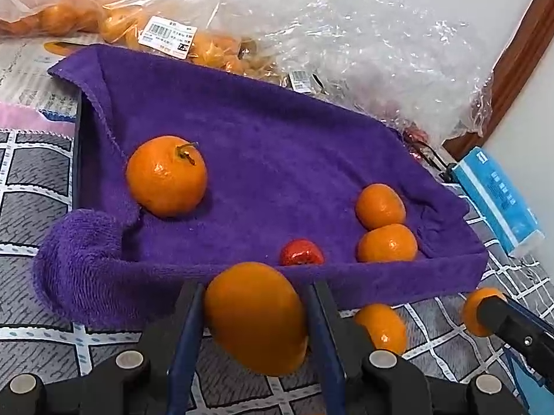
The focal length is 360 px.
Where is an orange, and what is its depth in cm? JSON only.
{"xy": [255, 315], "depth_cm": 10.6}
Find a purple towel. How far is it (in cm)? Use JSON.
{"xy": [291, 161], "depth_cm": 30.1}
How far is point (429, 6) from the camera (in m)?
0.490
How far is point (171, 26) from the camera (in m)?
0.341
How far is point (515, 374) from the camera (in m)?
0.222
